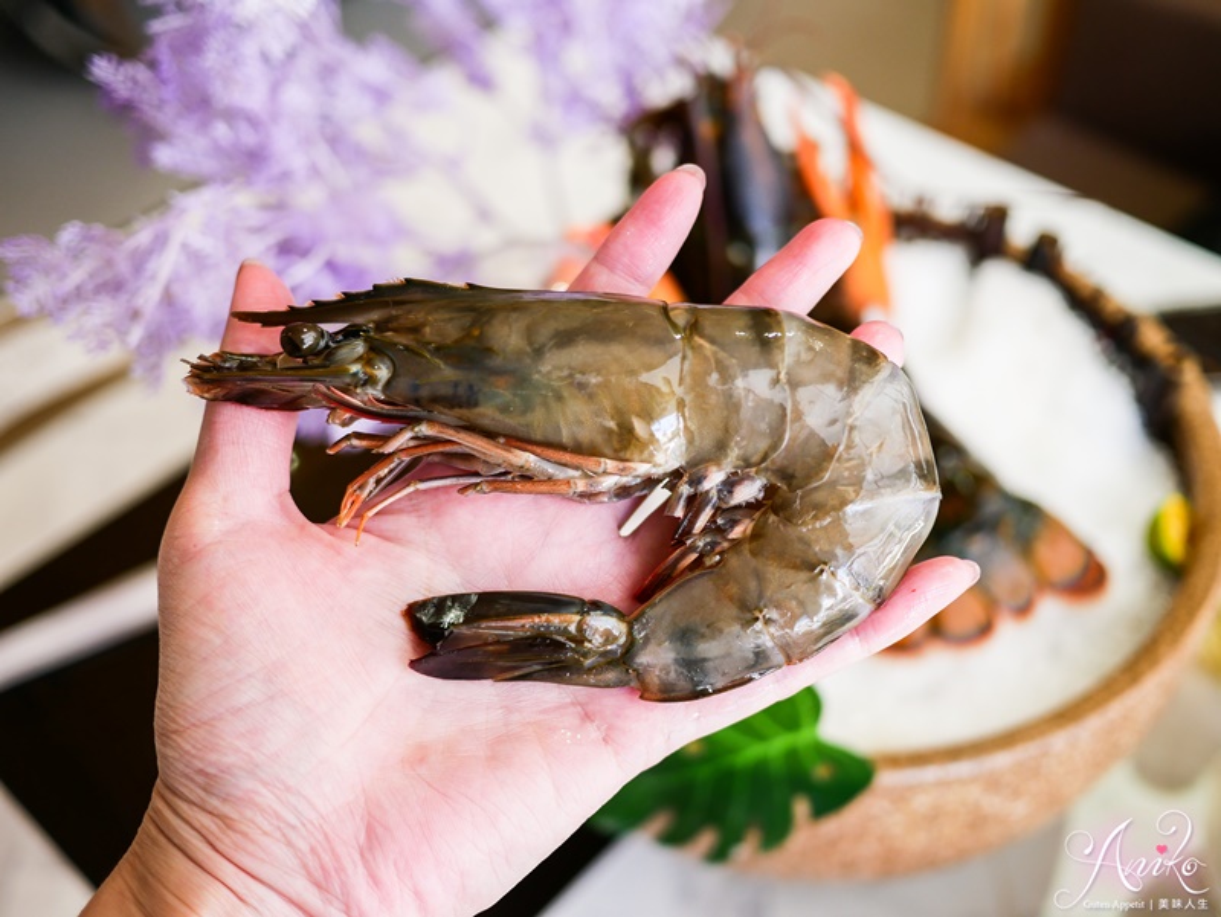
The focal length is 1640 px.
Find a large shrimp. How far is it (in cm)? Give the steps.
Position in the image: (621, 427)
Opposite edges: (200, 360), (914, 543)
Span in the image = sqrt((914 - 200)^2 + (543 - 360)^2) = 737 px
True span ≈ 15.6 cm
Depth = focal length * true span / span in the image = 1640 * 15.6 / 737 = 34.7 cm
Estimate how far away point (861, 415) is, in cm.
35.2
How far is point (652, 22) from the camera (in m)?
0.42
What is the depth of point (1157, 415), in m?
0.45
